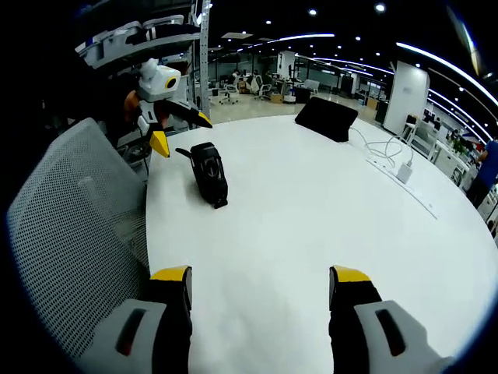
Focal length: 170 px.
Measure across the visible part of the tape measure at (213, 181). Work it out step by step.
Actual span ≈ 11.4 cm
Edges: (194, 145), (226, 204)
Span in the image = sqrt((226 - 194)^2 + (204 - 145)^2) = 67 px
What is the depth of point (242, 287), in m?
0.17
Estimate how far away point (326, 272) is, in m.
0.18
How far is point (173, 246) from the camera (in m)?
0.21
